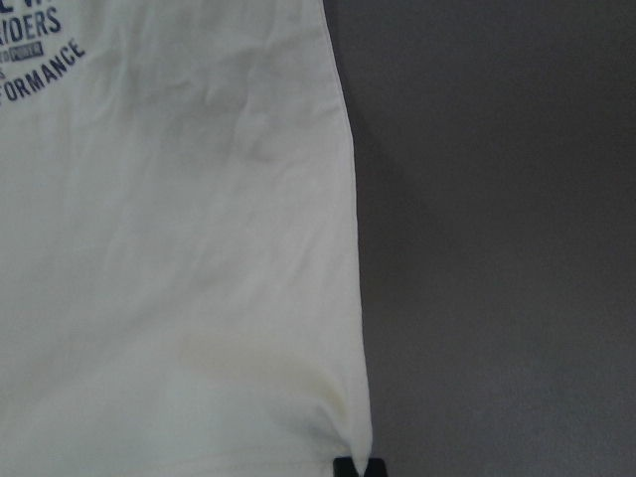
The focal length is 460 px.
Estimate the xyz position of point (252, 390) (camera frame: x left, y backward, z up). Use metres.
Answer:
(0.035, -0.244, -0.081)

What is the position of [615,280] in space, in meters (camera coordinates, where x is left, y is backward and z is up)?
(-0.145, -0.224, -0.021)

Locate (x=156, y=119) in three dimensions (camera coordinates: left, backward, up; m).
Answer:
(0.085, -0.241, 0.062)

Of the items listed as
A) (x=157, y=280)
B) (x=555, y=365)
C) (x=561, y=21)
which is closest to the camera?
(x=561, y=21)

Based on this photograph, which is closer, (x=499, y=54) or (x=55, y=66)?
(x=499, y=54)

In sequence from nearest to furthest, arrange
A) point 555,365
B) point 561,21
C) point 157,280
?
point 561,21, point 555,365, point 157,280

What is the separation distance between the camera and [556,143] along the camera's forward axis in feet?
0.712

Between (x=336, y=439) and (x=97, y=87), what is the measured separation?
21.7cm

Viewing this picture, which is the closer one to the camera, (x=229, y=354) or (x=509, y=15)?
(x=509, y=15)

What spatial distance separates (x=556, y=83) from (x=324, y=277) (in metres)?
0.145

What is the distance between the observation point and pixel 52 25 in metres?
0.240

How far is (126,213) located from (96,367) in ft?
0.318

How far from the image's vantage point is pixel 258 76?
22.9 centimetres

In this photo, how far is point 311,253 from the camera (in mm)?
242

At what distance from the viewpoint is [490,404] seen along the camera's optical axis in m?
0.245

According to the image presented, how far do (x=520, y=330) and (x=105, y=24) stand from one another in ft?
0.868

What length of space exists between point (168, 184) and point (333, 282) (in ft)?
0.338

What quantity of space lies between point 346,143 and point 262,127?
0.142 feet

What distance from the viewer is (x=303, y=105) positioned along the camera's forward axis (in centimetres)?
22.9

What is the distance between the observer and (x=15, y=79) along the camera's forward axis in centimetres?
24.8

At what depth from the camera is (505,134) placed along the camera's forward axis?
0.220m

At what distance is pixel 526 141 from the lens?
21.9 centimetres

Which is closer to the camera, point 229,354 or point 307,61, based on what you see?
point 307,61
